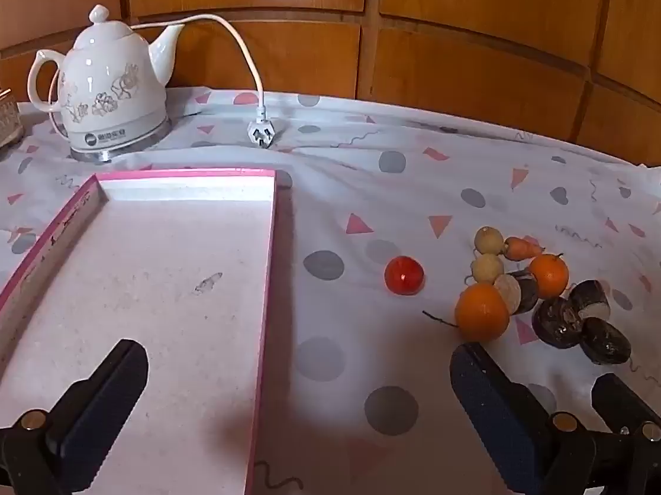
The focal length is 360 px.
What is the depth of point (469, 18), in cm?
41.1
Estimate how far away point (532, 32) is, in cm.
39.8
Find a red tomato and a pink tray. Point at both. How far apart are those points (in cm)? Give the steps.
Red tomato: at (405, 275), depth ≈ 24.0 cm
Pink tray: at (161, 259), depth ≈ 26.5 cm
Gap in the image plane ≈ 17.8 cm
Depth gap = 26.5 − 24.0 = 2.5 cm
Distance = √(gap in the image plane² + depth gap²) = √(17.8² + 2.5²) = 18.0 cm
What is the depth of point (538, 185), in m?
0.374
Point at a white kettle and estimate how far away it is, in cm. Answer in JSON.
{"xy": [112, 77], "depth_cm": 36.0}
